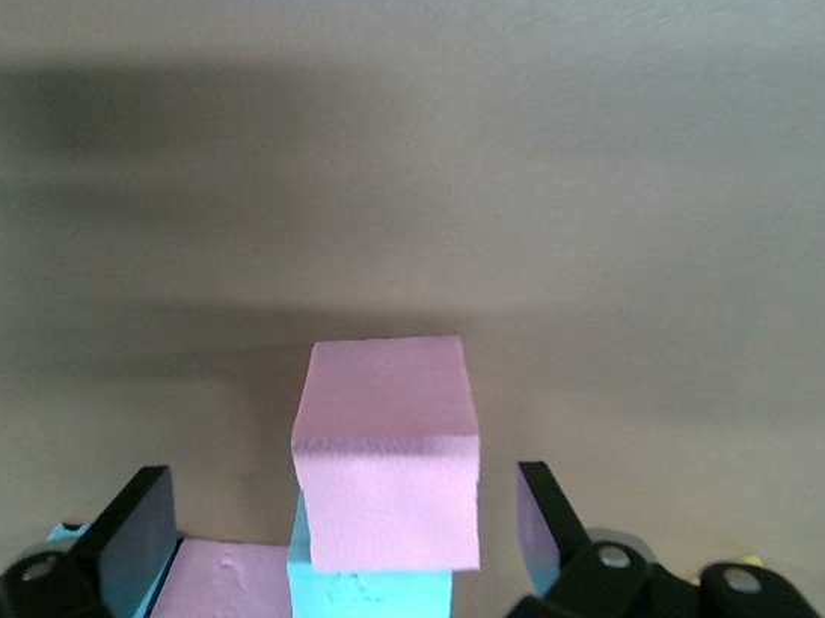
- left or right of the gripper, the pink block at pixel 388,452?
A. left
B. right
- B. right
